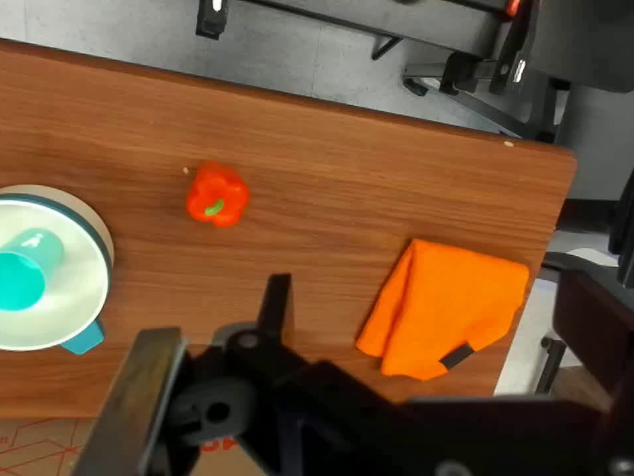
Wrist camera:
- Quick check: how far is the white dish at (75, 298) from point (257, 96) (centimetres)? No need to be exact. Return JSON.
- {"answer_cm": 23}
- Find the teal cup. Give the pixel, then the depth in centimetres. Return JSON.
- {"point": [16, 271], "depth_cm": 36}
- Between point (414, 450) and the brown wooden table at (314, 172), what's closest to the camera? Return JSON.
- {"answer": "point (414, 450)"}
